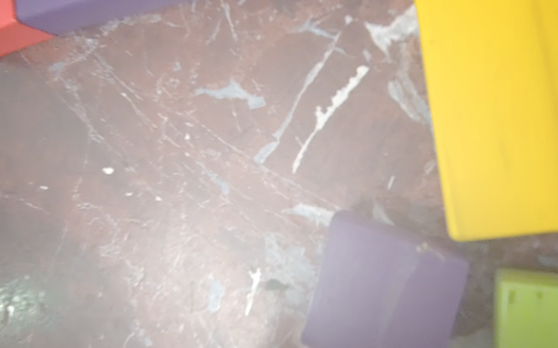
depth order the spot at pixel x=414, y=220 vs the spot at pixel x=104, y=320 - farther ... spot at pixel x=104, y=320
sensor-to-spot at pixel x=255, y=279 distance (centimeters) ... 11.9
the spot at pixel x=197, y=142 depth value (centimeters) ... 12.6
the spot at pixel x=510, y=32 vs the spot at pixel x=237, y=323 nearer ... spot at pixel x=510, y=32
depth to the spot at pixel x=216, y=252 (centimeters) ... 12.4
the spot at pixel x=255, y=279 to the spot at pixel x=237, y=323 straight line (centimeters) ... 1.3
